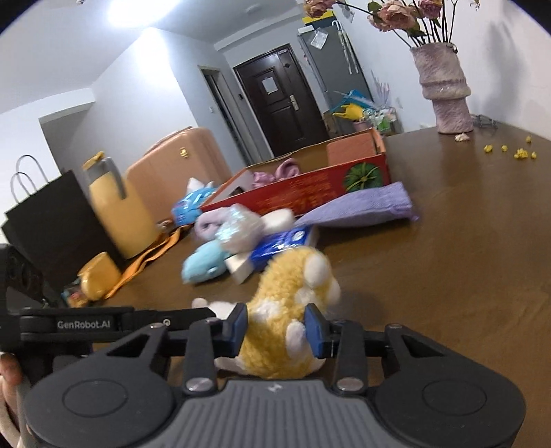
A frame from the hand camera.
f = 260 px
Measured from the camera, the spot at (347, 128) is 111.3 inches away.
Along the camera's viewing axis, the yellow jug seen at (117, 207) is 23.4 inches out.
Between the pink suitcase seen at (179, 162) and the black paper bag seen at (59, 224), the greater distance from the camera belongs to the pink suitcase.
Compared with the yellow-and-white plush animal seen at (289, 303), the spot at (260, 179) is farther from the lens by 15.9 inches.
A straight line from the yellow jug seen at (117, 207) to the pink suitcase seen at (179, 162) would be 8.7 inches long.
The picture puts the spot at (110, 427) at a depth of 1.4 inches.
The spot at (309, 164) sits 22.4 inches from the camera.
